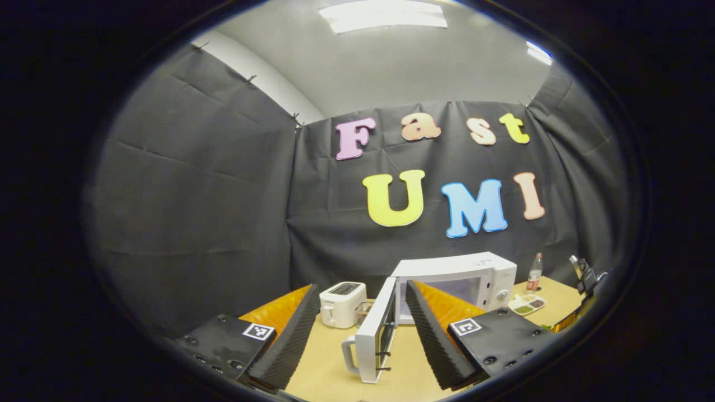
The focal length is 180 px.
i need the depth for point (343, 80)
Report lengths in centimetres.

~202.5cm.

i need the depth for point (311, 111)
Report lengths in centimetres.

~251.6cm.

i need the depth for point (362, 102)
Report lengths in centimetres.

~244.7cm.

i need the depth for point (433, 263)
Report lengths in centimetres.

~65.9cm.

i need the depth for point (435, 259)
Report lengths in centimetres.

~72.0cm.

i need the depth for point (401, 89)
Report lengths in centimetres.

~200.6cm.

